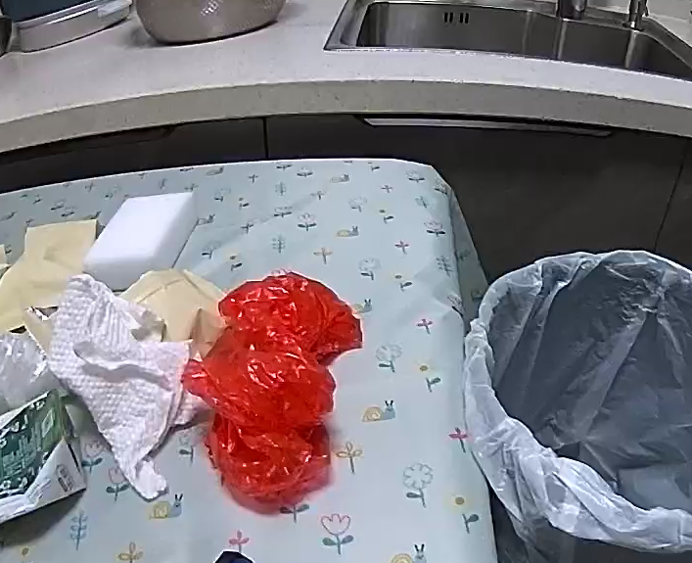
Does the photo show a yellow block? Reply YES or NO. NO
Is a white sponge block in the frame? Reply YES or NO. YES
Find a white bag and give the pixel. 633,417
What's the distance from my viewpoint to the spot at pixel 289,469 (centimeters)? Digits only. 28.9
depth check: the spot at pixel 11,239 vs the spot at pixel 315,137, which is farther spot at pixel 315,137
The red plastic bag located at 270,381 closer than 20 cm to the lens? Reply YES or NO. NO
